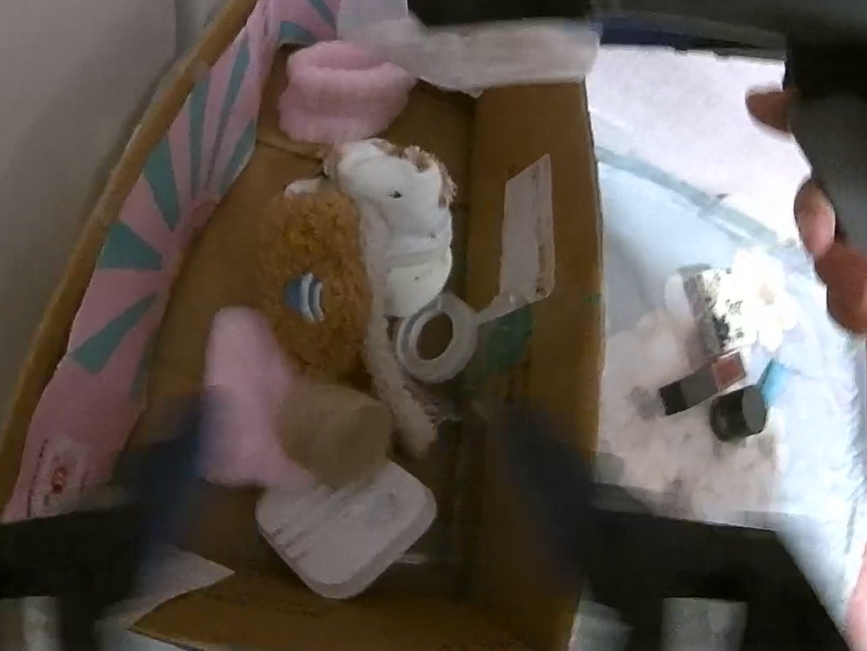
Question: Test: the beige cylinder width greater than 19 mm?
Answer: yes

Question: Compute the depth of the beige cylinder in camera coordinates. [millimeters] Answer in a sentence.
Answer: The camera sees the beige cylinder at a depth of 189 mm.

